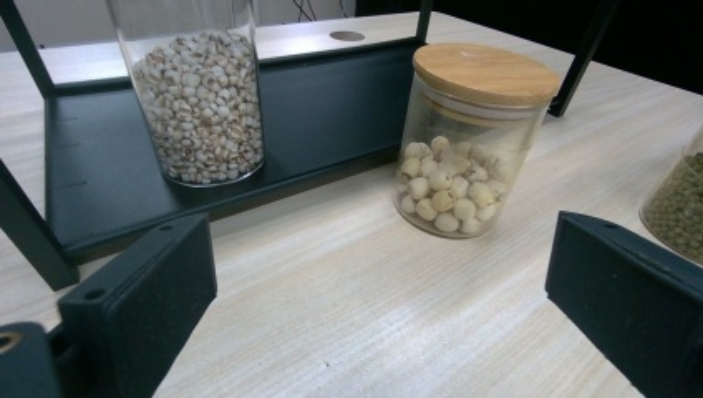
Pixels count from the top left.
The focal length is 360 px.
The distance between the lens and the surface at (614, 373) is 161mm.
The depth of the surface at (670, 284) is 62mm.
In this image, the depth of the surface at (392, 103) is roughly 347mm.
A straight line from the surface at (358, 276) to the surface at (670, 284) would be 145mm long.
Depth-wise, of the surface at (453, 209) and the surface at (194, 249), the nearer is the surface at (194, 249).
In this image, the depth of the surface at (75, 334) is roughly 56mm.
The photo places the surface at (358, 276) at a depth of 195mm.
